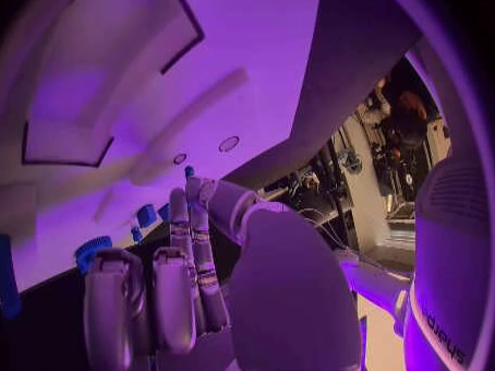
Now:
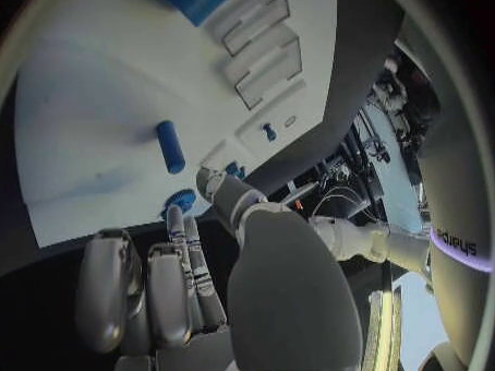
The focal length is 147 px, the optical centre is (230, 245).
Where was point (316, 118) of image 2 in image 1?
[283, 134]
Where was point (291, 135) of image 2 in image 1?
[240, 156]
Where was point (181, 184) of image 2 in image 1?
[85, 239]
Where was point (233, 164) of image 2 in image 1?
[146, 208]
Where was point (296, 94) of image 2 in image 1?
[229, 97]
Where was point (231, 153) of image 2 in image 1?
[137, 197]
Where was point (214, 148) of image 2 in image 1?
[103, 202]
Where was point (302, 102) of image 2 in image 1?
[249, 110]
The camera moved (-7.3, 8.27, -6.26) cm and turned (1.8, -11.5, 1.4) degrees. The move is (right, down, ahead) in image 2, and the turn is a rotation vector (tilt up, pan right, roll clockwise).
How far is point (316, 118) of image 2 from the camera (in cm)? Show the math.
Same point in image 1: (283, 134)
Lens distortion: too large to triangulate
Depth ≈ 22.3 cm
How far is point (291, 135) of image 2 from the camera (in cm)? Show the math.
Same point in image 1: (240, 156)
Lens distortion: too large to triangulate
Depth ≈ 25.0 cm
